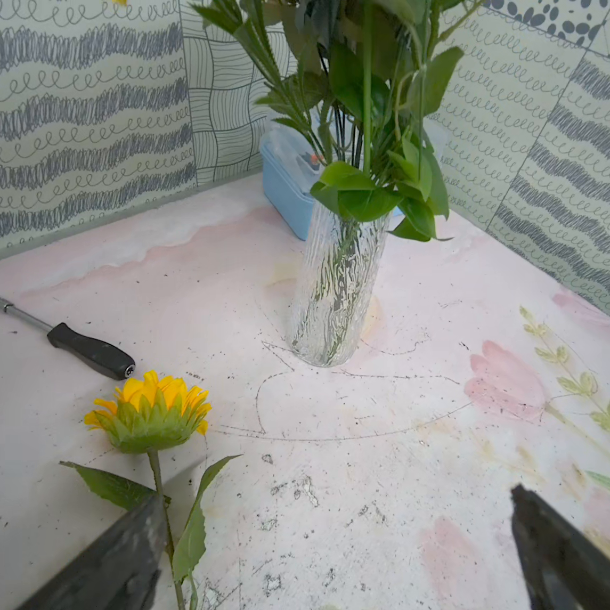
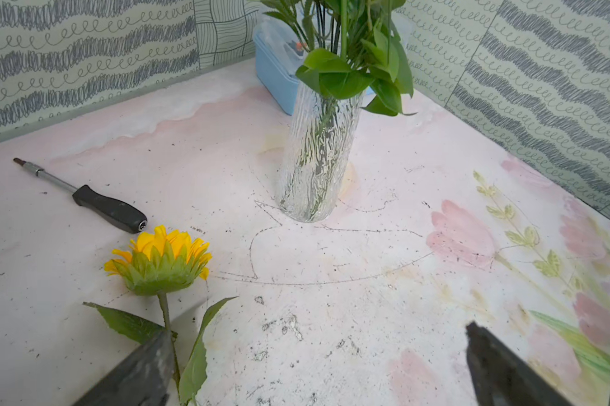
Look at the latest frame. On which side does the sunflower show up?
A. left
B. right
A
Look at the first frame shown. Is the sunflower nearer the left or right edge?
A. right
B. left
B
